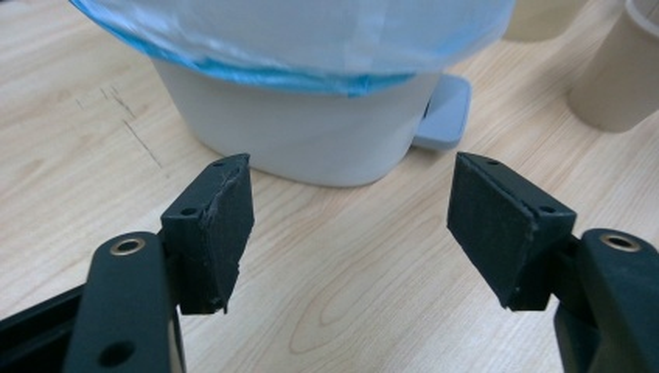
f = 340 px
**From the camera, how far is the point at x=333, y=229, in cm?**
About 22.3 cm.

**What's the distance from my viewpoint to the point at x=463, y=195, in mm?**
Looks like 101 mm.

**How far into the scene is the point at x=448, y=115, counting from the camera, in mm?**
It's roughly 236 mm from the lens.

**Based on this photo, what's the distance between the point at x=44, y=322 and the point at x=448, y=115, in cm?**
23.3 cm

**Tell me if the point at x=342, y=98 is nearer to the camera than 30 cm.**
yes

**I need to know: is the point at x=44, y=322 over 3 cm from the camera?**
yes

